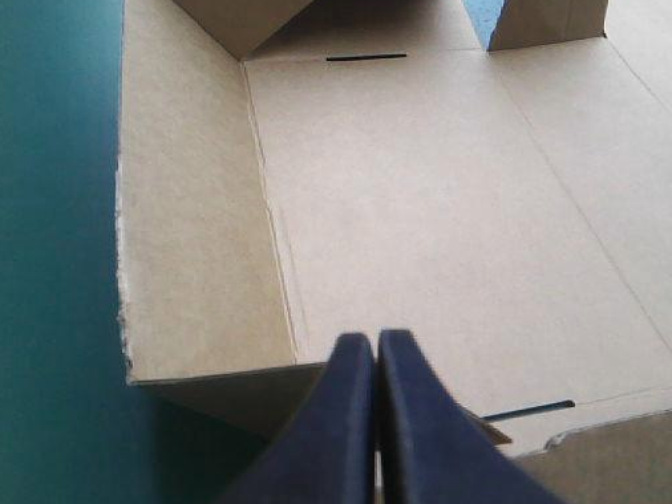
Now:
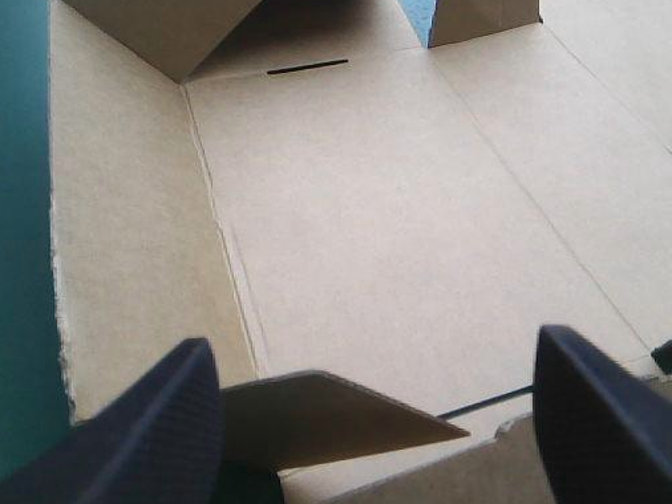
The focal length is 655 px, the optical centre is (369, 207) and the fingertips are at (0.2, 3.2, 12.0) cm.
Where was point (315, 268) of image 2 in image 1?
[359, 258]
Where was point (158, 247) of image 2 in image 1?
[213, 219]
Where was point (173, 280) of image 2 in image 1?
[224, 253]
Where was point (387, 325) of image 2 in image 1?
[427, 323]
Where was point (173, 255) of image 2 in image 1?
[226, 229]
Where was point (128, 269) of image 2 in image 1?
[184, 238]
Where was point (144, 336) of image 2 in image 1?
[196, 305]
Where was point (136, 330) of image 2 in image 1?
[189, 298]
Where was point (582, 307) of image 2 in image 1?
[625, 328]
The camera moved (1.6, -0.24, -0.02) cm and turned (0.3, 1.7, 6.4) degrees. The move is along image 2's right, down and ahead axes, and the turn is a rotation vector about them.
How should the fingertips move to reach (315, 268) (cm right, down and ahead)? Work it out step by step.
In image 1: (359, 258)
Lens distortion: small
With the camera's turn undone = (359, 258) rotated by (-0.3, -1.7, -6.4) degrees = (346, 263)
Disparity in x = 346 - 315 = 31 px
Pixels from centre = 346 - 369 = -23 px
Depth = (focal length * move right - pixels from centre * move ahead) / disparity = (655 * 1.6 - (-23) * (-0.02)) / 31 = (1048 - 0.46) / 31 = 1047.54 / 31 = 33.8 cm
Right of the camera = (x - centre x) * depth / focal length = (315 - 369) * 33.8 / 655 = -2.8 cm
Down from the camera = (y - centre y) * depth / focal length = (268 - 207) * 33.8 / 655 = 3.1 cm
Offset = (right, down, depth) - fingertips = (-2.8, 3.1, 33.8) - (0.2, 3.2, 12.0) = (-3.0, -0.1, 21.8) cm
Between the fingers? no
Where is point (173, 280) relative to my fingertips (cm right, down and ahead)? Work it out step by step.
In image 1: (224, 253)
Lens distortion: small
With the camera's turn undone = (224, 253) rotated by (-0.3, -1.7, -6.4) degrees = (210, 274)
Disparity in x = 210 - 173 = 37 px
Pixels from centre = 210 - 369 = -159 px
Depth = (focal length * move right - pixels from centre * move ahead) / disparity = (655 * 1.6 - (-159) * (-0.02)) / 37 = (1048 - 3.18) / 37 = 1044.82 / 37 = 28.2 cm
Right of the camera = (x - centre x) * depth / focal length = (173 - 369) * 28.2 / 655 = -8.4 cm
Down from the camera = (y - centre y) * depth / focal length = (280 - 207) * 28.2 / 655 = 3.1 cm
Offset = (right, down, depth) - fingertips = (-8.4, 3.1, 28.2) - (0.2, 3.2, 12.0) = (-8.6, -0.1, 16.2) cm
Between the fingers? no
